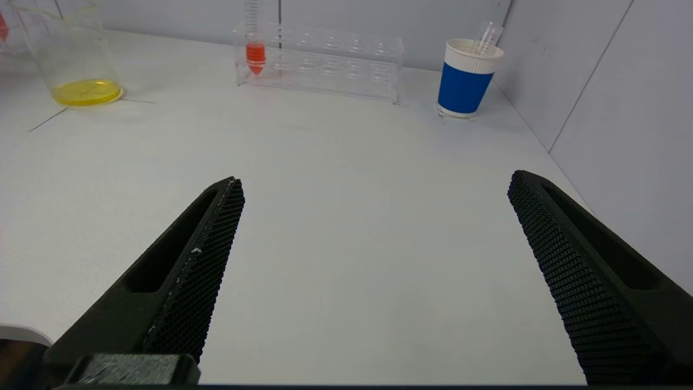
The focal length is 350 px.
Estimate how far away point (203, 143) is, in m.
0.384
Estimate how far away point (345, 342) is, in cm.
22.3
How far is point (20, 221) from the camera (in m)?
0.270
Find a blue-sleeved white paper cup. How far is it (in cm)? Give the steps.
Position in the image: (468, 68)
Opposite edges: (464, 117), (474, 54)
Size in pixels = √((474 - 464)² + (117 - 54)²) = 64 px
Actual size ≈ 8.7 cm
Depth = focal length · actual size / size in pixels = 350 · 8.7 / 64 = 47.6 cm
